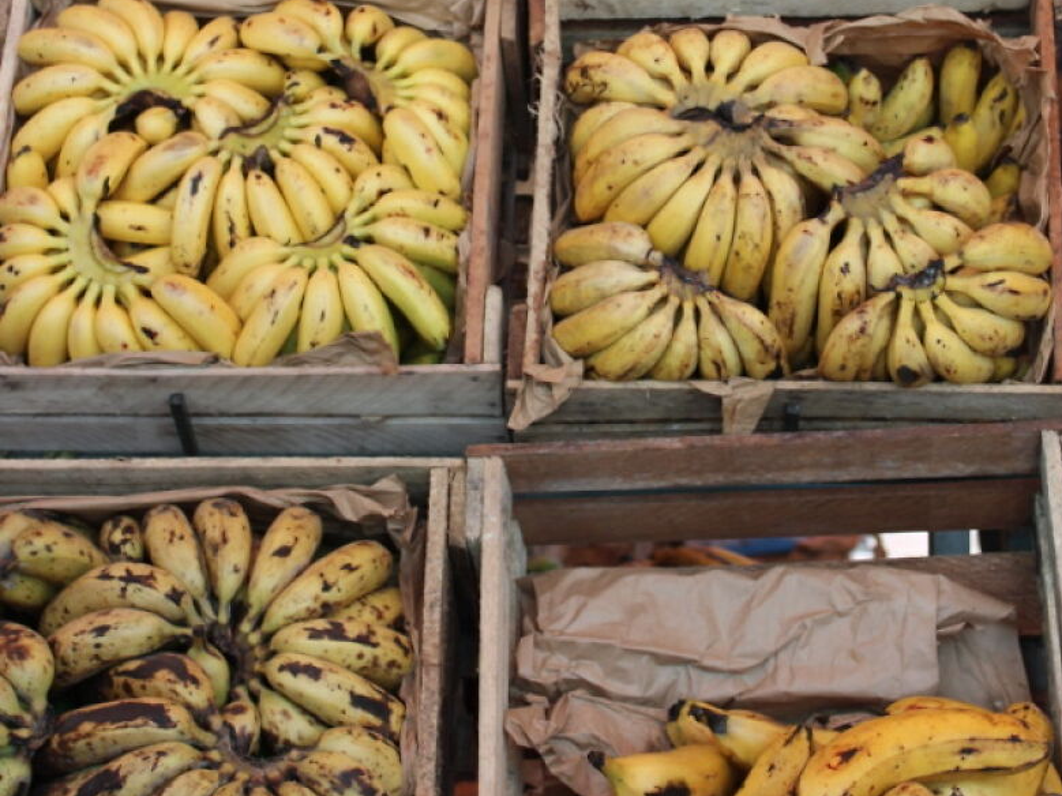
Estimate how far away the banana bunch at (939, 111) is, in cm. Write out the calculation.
Edges: (846, 110), (1020, 110)
Physical size ≈ 33.9 cm
Size in pixels = 1020 - 846 = 174 px
Focal length ≈ 1800 px
Distance from the camera = focal length * physical size / size in pixels = 1800 * 33.9 / 174 = 350.7 cm
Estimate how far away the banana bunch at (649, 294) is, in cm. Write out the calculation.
Edges: (551, 336), (779, 337)
Physical size ≈ 38.6 cm
Size in pixels = sqrt((779 - 551)^2 + (337 - 336)^2) = 228 px
Distance from the camera = focal length * physical size / size in pixels = 1800 * 38.6 / 228 = 304.7 cm
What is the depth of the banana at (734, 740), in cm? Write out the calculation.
Edges: (670, 711), (768, 748)
Physical size ≈ 15.9 cm
Size in pixels = sqrt((768 - 670)^2 + (748 - 711)^2) = 105 px
Distance from the camera = focal length * physical size / size in pixels = 1800 * 15.9 / 105 = 272.6 cm
